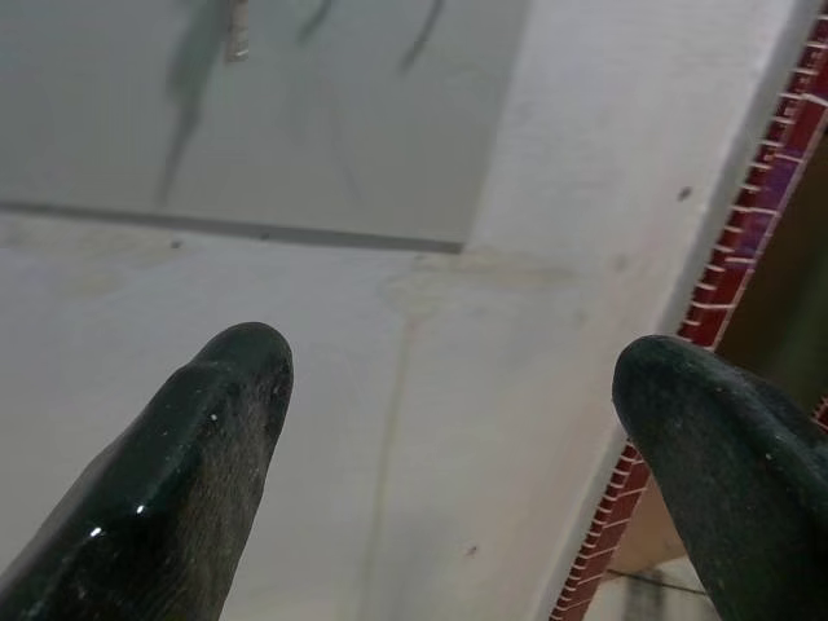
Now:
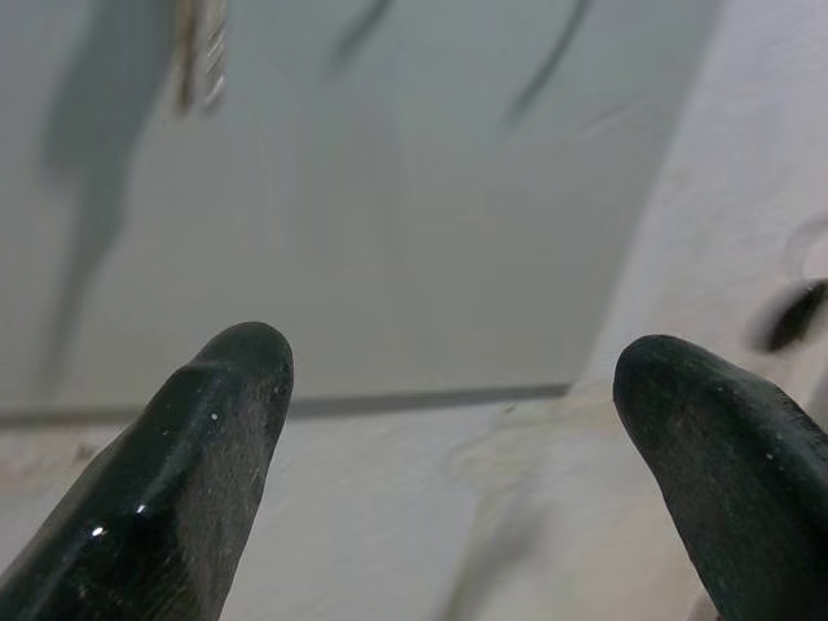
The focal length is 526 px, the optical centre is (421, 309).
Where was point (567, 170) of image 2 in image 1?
[438, 101]
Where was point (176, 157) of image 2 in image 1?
[225, 86]
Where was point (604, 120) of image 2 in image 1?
[459, 73]
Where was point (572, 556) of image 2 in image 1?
[482, 385]
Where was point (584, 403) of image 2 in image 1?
[475, 261]
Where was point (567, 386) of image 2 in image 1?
[460, 246]
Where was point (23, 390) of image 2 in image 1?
[151, 201]
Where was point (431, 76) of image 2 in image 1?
[351, 47]
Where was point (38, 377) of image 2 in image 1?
[158, 195]
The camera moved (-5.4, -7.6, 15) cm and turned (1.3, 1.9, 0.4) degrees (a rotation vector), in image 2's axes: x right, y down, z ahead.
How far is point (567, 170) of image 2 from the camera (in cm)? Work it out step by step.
In image 1: (438, 101)
Lens distortion: small
Without the rotation = (438, 101) rotated by (-1.3, -1.9, -0.4) degrees = (419, 115)
Shift in x = 419 - 567 = -148 px
Pixels from centre = 419 - 421 = -2 px
Depth = (focal length * move right - pixels from centre * move ahead) / shift = (526 * (-5.4) - (-2) * 15) / (-148) = (-2840.4 - (-30)) / (-148) = -2810.4 / (-148) = 19.0 cm
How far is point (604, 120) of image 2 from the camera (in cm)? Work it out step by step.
In image 1: (459, 73)
Lens distortion: small
Without the rotation = (459, 73) rotated by (-1.3, -1.9, -0.4) degrees = (440, 87)
Shift in x = 440 - 604 = -164 px
Pixels from centre = 440 - 421 = 19 px
Depth = (focal length * move right - pixels from centre * move ahead) / shift = (526 * (-5.4) - 19 * 15) / (-164) = (-2840.4 - 285) / (-164) = -3125.4 / (-164) = 19.1 cm
